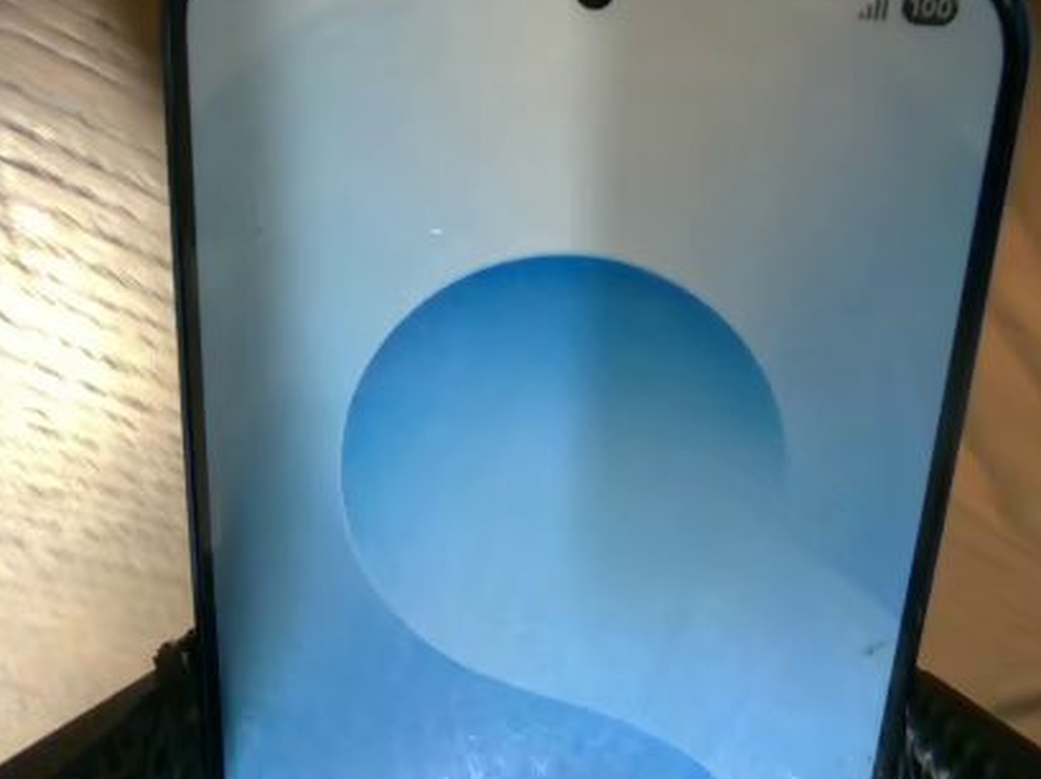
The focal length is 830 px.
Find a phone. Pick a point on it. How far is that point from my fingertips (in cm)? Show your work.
Where the fingertips would meet: at (545, 713), depth ≈ 9.5 cm
Phone: at (589, 199), depth ≈ 6.9 cm
Forward = object depth − fingertip depth = 6.9 − 9.5 = -2.6 cm
Right of the fingertips ≈ 0.4 cm
Down from the fingertips ≈ -5.2 cm
Total distance = √(forward² + right² + down²) = √((-2.6)² + 0.4² + (-5.2)²) = 5.8 cm
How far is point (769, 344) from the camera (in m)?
0.072
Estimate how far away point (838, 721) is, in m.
0.083
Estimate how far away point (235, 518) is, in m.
0.078
